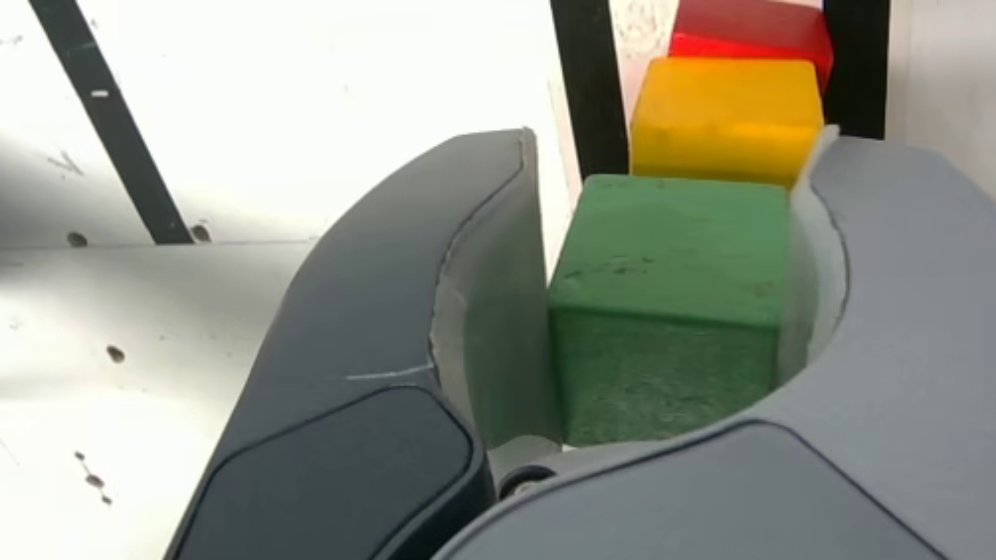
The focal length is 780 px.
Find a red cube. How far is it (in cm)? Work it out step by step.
Position in the image: (717, 26)
Edge pixels: (678, 15), (832, 52)
Size in the image = sqrt((832 - 678)^2 + (52 - 15)^2) = 158 px
Real size ≈ 4.1 cm
Distance = focal length * real size / size in the image = 780 * 4.1 / 158 = 20.2 cm
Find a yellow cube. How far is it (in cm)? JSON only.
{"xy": [713, 119], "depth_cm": 16.4}
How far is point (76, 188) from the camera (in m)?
0.320
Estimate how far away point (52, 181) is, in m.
0.320
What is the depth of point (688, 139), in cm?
16.5
